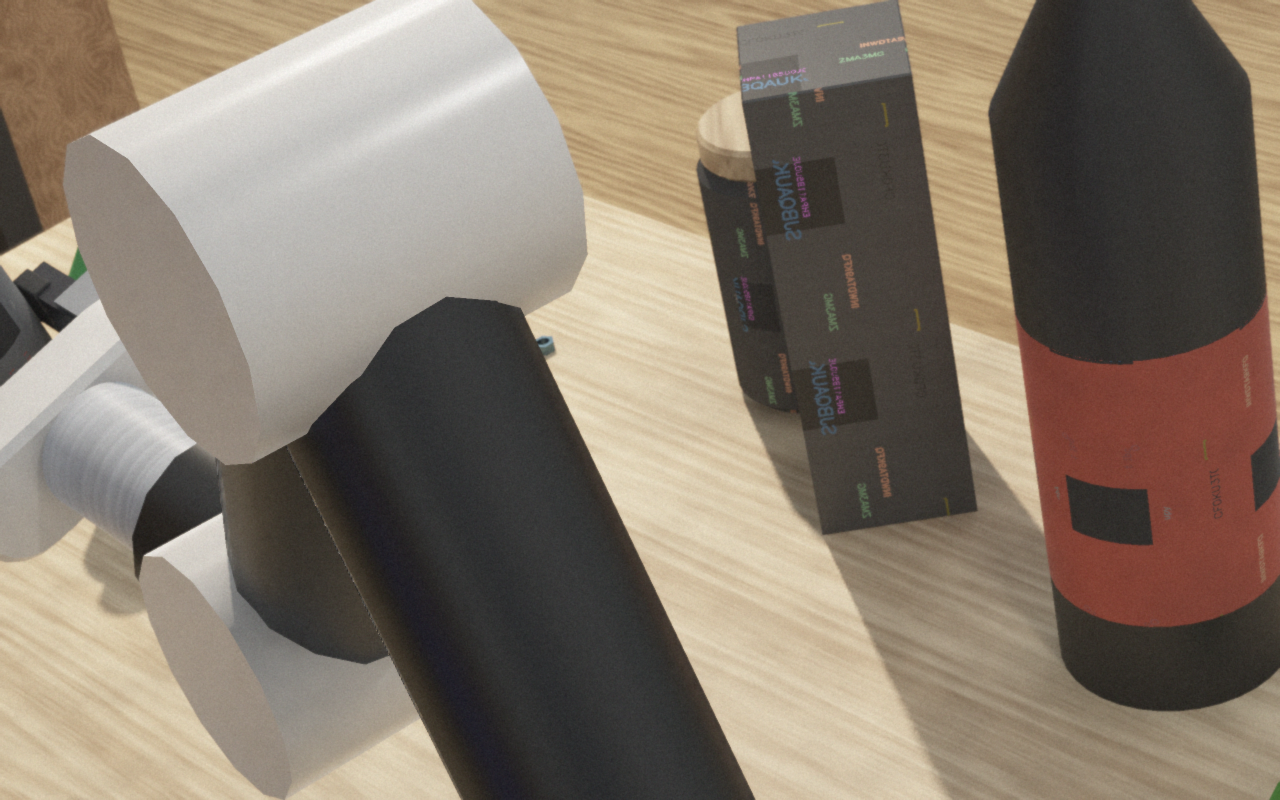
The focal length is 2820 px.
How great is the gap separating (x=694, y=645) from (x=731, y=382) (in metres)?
0.191

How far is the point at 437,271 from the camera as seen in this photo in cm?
68.3

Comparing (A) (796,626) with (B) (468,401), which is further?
(A) (796,626)

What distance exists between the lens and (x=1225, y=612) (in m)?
1.017

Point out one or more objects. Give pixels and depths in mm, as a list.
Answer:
- nut (546,344): 1333 mm

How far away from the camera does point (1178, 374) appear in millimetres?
960

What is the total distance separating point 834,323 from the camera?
3.661ft

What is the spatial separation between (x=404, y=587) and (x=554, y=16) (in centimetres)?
271.8

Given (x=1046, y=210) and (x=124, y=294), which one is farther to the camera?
(x=1046, y=210)

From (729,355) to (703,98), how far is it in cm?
183.9

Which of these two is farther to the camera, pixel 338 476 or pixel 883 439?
pixel 883 439

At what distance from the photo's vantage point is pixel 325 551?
810mm

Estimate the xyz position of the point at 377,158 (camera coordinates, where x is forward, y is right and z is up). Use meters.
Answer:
(0.674, -0.063, 0.058)

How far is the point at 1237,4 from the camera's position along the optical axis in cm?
306.5

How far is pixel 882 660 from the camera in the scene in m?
1.096

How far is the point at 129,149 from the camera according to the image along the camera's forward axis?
2.184ft

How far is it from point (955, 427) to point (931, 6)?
2120 mm

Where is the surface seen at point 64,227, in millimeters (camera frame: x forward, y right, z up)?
(1543, -315, 94)
